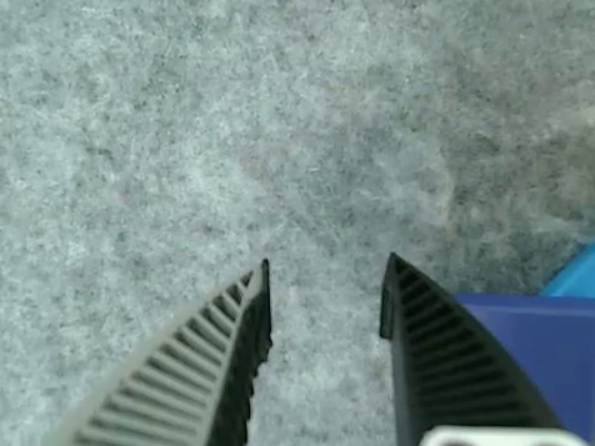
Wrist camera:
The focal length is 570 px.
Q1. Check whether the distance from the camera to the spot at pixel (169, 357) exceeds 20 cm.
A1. no

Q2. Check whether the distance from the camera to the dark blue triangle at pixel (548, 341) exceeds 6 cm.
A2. yes

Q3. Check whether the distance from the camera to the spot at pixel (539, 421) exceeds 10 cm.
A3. no

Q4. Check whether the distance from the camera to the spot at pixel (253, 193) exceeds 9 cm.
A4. yes

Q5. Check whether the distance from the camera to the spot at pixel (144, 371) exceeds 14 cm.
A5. no

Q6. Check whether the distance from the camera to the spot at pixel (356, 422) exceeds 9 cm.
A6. yes

